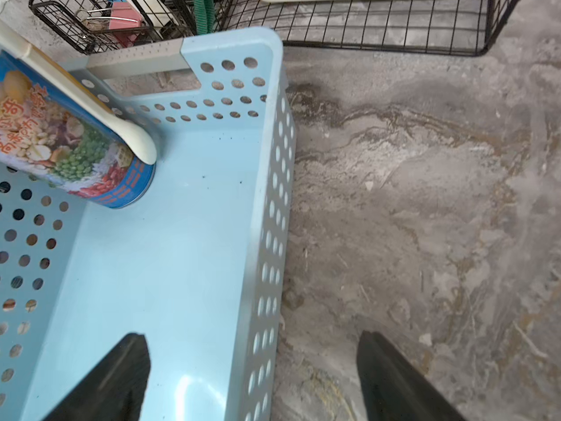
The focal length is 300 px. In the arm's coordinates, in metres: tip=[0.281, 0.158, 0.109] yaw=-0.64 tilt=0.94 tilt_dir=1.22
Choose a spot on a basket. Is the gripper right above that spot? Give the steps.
Basket: pixel (170, 267)
Where the gripper would land: (317, 336)
Offset right in the image ≈ -0.110 m
Offset up in the image ≈ 0.042 m
Image right, in the arm's axes = (cos(yaw), sin(yaw)) = (cos(-0.64), sin(-0.64)) = (0.802, -0.597)
Image up, in the arm's axes = (-sin(yaw), cos(yaw)) = (0.597, 0.802)
Move = offset right × image right + offset up × image up = -0.110 × (0.802, -0.597) + 0.042 × (0.597, 0.802) = (-0.063, 0.099) m
Target = tip + move = (0.281, 0.158) + (-0.063, 0.099) = (0.218, 0.257) m
Distance to move = √((-0.063)² + 0.099²) = 0.117 m
Lined up (within 0.02 m)? 0.117 ≥ 0.02, so no
